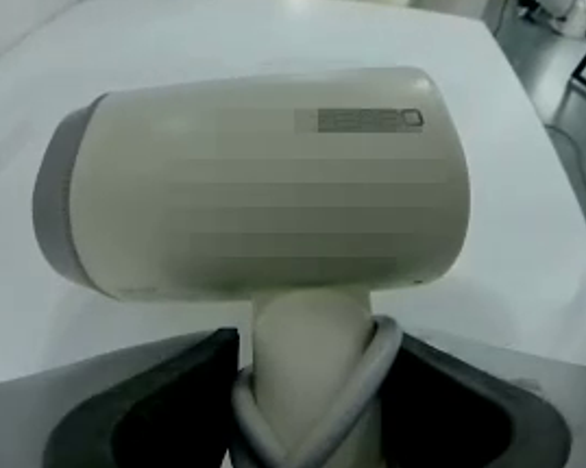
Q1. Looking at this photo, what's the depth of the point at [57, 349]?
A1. 0.139 m.

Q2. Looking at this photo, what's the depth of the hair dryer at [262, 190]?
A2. 0.069 m.

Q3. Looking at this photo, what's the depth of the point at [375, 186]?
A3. 0.067 m.

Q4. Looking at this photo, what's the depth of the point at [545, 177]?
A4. 0.190 m.

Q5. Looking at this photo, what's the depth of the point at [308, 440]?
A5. 0.075 m.

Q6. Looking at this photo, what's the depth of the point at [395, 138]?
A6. 0.067 m.

